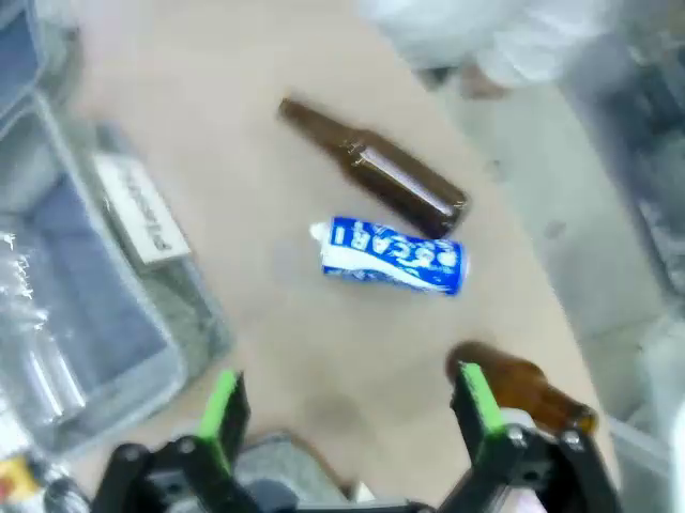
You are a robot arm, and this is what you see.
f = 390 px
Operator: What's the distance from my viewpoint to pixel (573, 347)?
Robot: roughly 38.7 cm
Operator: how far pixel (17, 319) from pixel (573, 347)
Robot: roughly 62.5 cm
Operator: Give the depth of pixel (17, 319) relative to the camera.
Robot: roughly 30.8 cm
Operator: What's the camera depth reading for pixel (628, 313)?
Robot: roughly 132.8 cm
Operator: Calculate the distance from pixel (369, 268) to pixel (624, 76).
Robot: roughly 197.0 cm
